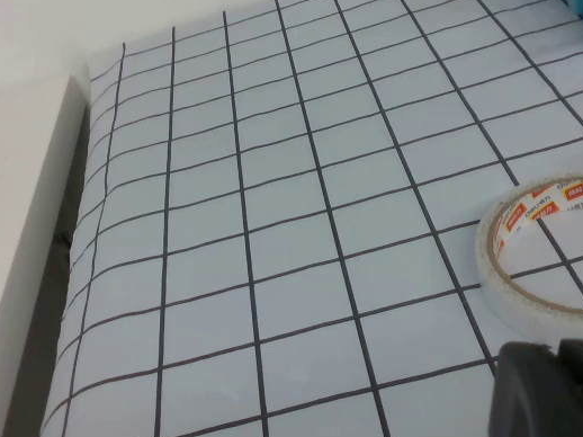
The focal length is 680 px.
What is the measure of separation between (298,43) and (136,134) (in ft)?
0.45

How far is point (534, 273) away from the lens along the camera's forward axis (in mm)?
295

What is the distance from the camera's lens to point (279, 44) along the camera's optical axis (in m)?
0.51

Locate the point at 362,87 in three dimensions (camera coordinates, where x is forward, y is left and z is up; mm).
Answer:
(439, -46, 84)

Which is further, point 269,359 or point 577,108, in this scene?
point 577,108

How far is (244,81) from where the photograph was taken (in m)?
0.48

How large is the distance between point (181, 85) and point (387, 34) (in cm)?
15.3

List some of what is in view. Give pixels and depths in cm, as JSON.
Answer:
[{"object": "tape roll", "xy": [565, 246], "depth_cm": 30.3}]

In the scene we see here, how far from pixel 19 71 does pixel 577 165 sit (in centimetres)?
45.9

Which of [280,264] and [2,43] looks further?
[2,43]

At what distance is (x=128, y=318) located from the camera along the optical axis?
33.8cm

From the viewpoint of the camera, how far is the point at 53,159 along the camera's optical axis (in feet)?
1.67

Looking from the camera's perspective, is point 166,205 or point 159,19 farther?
point 159,19

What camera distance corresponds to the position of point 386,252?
1.068 ft

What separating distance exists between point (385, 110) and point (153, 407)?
221mm

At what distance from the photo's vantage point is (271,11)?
55.8cm

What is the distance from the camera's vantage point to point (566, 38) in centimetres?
42.3

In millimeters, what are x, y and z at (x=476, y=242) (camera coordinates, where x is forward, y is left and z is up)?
(303, -81, -11)
